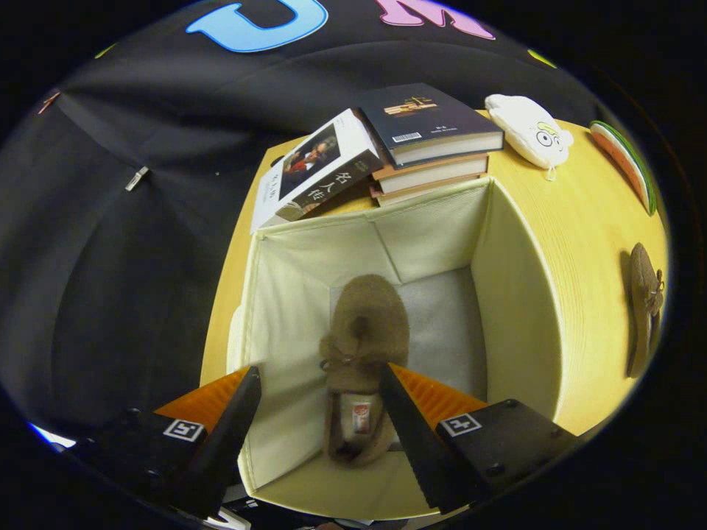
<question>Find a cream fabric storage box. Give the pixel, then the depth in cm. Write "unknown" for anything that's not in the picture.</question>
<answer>(x=518, y=294), 13.8 cm</answer>
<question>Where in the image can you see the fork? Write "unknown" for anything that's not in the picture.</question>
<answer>unknown</answer>
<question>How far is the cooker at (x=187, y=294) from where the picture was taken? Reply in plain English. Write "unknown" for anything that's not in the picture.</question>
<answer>unknown</answer>
